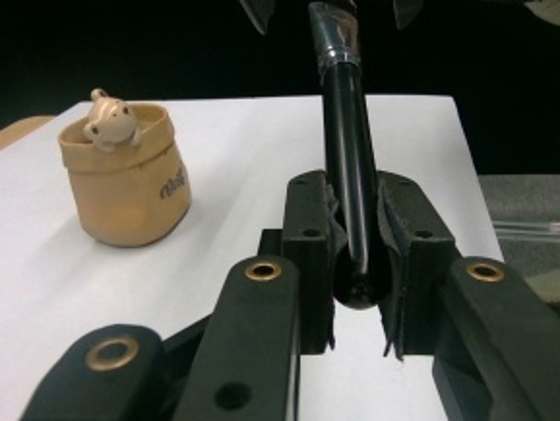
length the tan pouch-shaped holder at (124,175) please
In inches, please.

4.2 in

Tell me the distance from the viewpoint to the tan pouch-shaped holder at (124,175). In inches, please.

10.7 in

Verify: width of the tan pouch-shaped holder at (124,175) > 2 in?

yes

